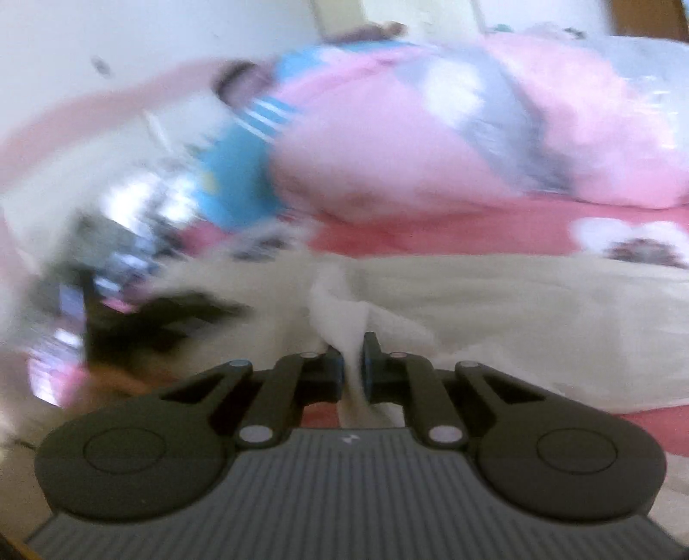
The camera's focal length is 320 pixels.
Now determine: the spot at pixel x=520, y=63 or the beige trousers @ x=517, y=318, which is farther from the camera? The spot at pixel x=520, y=63 is the more distant one.
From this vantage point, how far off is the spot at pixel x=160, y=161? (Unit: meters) Around 0.977 m.
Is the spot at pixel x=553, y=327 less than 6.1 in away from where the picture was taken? no
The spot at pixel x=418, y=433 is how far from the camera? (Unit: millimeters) It's about 58 mm away.
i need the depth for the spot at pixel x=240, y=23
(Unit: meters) Looks like 1.274 m.
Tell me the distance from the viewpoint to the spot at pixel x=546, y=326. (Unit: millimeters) Its depth is about 242 mm.
